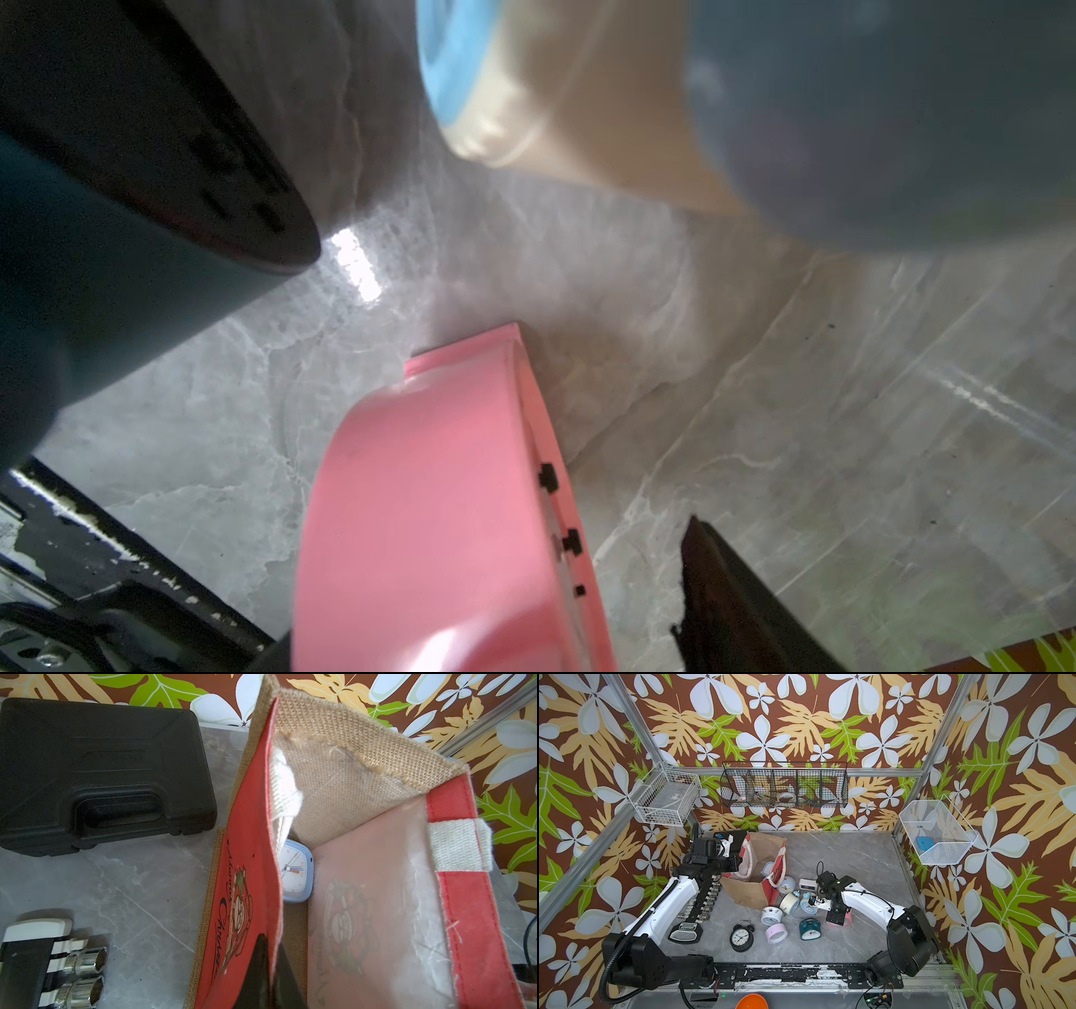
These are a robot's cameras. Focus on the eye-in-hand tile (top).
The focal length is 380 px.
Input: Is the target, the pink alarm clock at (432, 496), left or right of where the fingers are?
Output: left
